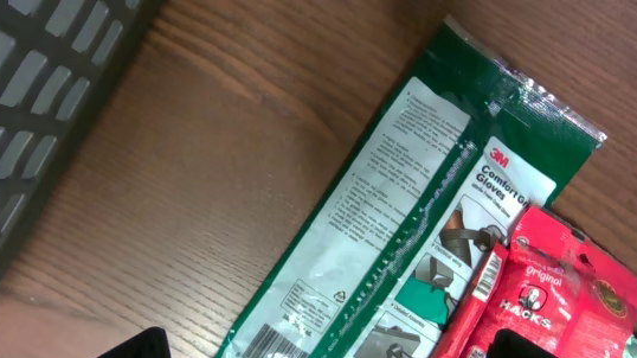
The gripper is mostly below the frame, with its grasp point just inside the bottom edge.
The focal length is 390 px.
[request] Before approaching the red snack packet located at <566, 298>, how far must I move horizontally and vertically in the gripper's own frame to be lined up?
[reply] Right by 15.7 centimeters, then down by 8.6 centimeters
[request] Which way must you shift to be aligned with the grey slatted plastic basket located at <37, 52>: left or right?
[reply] Left
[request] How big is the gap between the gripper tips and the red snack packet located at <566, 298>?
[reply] About 22.0 centimeters
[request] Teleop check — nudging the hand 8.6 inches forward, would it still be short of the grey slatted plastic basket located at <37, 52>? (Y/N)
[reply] N
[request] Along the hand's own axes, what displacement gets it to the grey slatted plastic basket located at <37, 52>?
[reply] Left by 12.1 centimeters, then up by 6.3 centimeters, then forward by 10.2 centimeters
